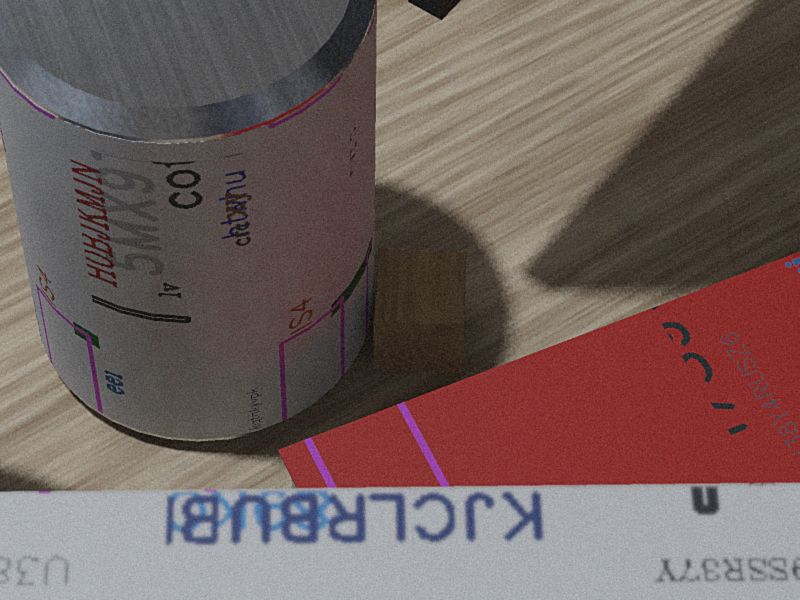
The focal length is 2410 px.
<question>From where this photo was taken, how far away is the can seen at (194, 201) in centimeters?</question>
<answer>The z-distance from the camera to the can seen at (194, 201) is 44.2 cm.</answer>
<question>For point (247, 299) and point (78, 510), whose distance to the camera is larger?</question>
<answer>In terms of distance to the camera, between point (247, 299) and point (78, 510) the larger belongs to point (247, 299).</answer>
<question>Tell me the distance from the viewpoint to point (237, 153). Answer in centimeters.</question>
<answer>The z-distance from the camera to point (237, 153) is 43.3 cm.</answer>
<question>In three-dimensional space, how far apart are point (78, 510) and point (249, 153) in centimeters?</question>
<answer>The segment joining point (78, 510) and point (249, 153) has a length of 17.5 cm.</answer>
<question>Find the distance between point (364, 25) and the camera. Answer in centimeters.</question>
<answer>Along the camera's viewing axis, point (364, 25) is 44.2 cm out.</answer>
<question>Estimate the distance between the camera and point (12, 169). Answer in centimeters.</question>
<answer>From the look of it, point (12, 169) is 46.7 cm from the camera.</answer>
